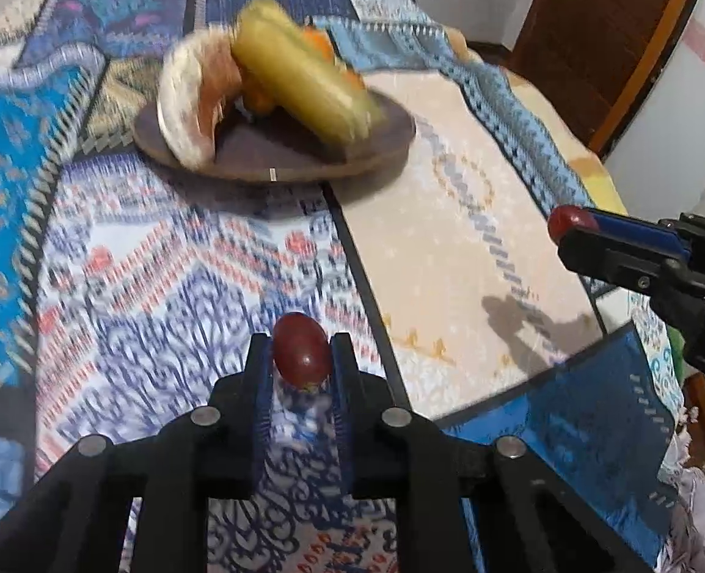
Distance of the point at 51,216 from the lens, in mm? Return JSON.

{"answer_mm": 158}

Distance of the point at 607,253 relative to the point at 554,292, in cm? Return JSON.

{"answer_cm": 11.7}

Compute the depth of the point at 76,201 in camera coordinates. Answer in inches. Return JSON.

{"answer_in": 6.6}

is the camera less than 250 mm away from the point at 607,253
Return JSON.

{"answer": true}

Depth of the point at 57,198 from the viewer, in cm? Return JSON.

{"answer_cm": 16.4}

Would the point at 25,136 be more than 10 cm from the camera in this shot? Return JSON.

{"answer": true}

